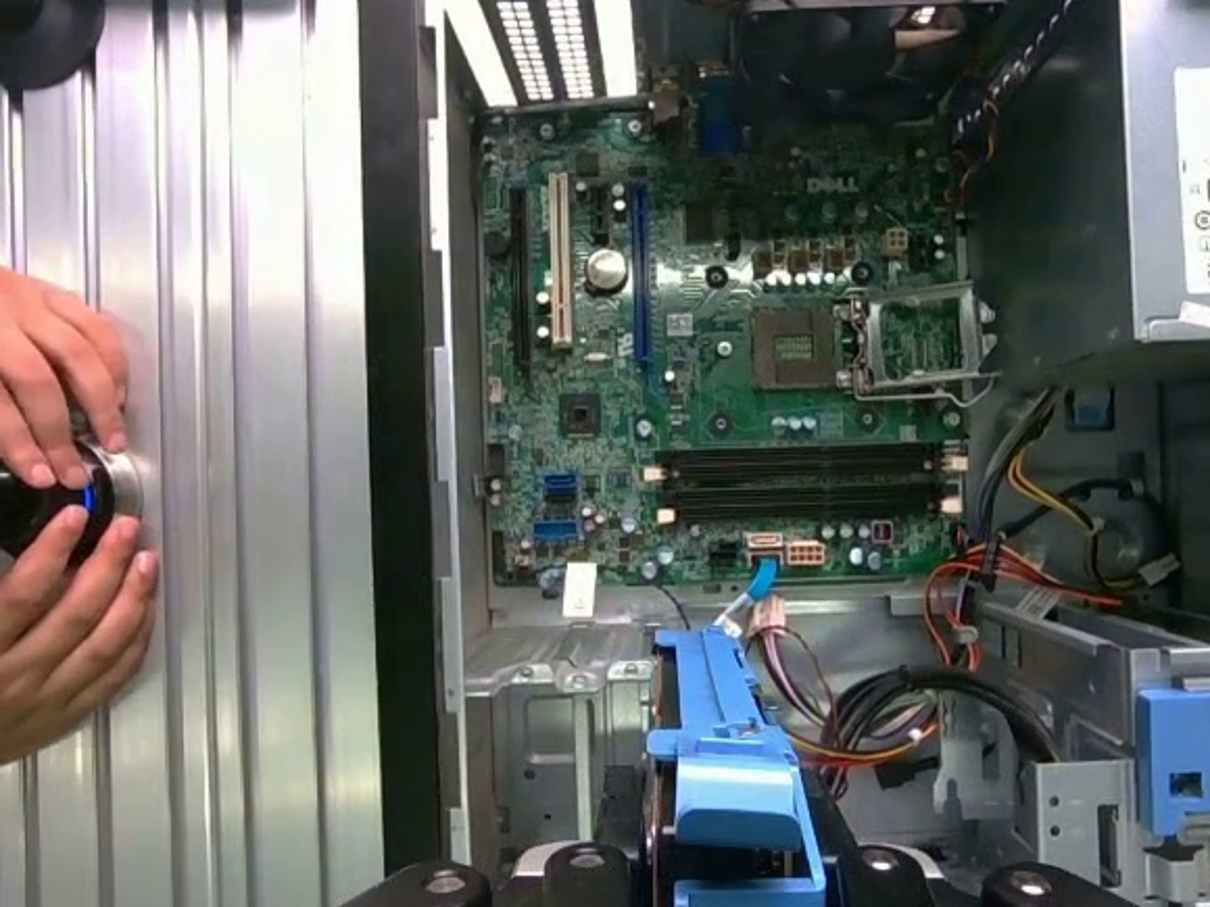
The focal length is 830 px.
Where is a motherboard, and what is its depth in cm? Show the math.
Location: (735, 338)
Endpoints: (484, 346), (985, 337)
Apparent size = sqrt((985 - 484)^2 + (346 - 337)^2) = 501 px
Real size: about 24.7 cm
Depth = focal length * real size / apparent size = 830 * 24.7 / 501 = 40.9 cm
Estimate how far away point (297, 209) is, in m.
0.439
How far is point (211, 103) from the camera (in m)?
0.439
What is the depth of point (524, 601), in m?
0.426
